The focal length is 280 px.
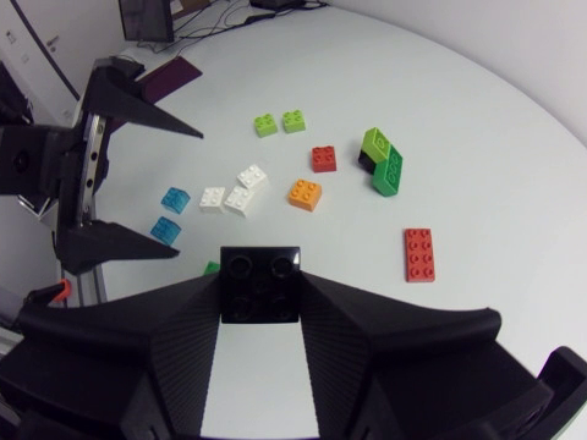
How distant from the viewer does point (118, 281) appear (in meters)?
0.35

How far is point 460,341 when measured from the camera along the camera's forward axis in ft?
0.13

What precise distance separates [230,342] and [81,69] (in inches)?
111.43

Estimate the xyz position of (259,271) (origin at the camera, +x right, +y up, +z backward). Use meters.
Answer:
(-0.013, -0.020, -0.104)

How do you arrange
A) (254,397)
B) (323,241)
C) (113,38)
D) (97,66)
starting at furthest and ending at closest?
(113,38) → (323,241) → (254,397) → (97,66)

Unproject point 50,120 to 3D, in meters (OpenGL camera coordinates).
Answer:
(-2.319, 0.947, -1.786)

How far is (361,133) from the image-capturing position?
40.7cm

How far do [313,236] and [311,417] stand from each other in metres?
0.21

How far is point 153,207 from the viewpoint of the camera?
1.335ft

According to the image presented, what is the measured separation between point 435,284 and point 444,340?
0.28 meters

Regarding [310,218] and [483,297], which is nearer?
[483,297]

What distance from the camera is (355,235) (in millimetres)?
325

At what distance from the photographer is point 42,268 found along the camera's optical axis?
1.10 metres

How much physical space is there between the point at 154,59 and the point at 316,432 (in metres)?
1.11

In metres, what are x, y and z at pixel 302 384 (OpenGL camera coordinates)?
(0.013, -0.168, -0.249)

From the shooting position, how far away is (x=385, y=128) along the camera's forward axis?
0.40 meters

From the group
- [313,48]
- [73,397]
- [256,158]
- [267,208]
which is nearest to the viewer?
[73,397]

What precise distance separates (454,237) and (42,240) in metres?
1.99

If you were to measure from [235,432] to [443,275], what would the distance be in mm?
282

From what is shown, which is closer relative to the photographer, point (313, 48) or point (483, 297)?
point (483, 297)

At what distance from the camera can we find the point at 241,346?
27.9cm

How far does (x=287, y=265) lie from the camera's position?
0.349 ft

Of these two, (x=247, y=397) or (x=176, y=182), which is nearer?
(x=247, y=397)
